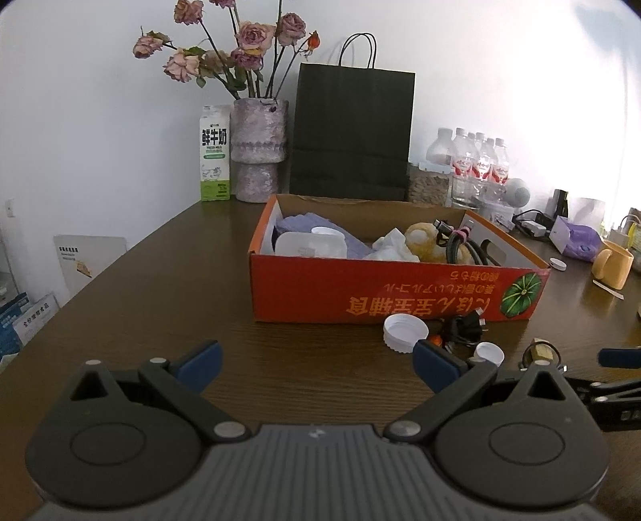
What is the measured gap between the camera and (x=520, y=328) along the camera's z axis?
28.4 cm

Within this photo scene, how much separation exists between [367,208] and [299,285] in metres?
0.25

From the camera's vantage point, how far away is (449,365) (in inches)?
3.95

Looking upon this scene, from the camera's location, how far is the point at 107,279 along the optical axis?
0.33 metres

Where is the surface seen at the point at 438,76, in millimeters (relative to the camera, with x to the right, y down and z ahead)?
(307, -488, 603)

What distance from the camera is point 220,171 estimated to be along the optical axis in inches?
25.72

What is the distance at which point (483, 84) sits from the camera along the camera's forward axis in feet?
1.95

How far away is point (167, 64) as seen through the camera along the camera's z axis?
0.42 meters

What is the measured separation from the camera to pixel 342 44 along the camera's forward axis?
0.59 m

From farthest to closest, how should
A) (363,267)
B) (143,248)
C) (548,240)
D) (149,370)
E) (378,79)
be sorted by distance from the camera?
1. (548,240)
2. (378,79)
3. (143,248)
4. (363,267)
5. (149,370)

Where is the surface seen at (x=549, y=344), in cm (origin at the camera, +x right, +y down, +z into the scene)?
(24.2, 8.0, 23.7)

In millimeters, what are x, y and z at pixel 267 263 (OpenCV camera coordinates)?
(-42, -4, 246)

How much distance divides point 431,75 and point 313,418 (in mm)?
777

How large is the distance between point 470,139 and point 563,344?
58.6cm

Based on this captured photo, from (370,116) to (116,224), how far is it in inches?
33.02

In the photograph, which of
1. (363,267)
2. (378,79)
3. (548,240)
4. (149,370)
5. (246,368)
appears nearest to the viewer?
(149,370)

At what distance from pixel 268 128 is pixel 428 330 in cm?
52.9

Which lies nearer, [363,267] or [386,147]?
[363,267]

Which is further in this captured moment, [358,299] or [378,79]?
[378,79]

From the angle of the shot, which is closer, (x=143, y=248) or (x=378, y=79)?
(x=143, y=248)

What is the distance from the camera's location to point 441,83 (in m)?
0.61

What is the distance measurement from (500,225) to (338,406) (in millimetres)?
638

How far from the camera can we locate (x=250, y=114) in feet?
1.86
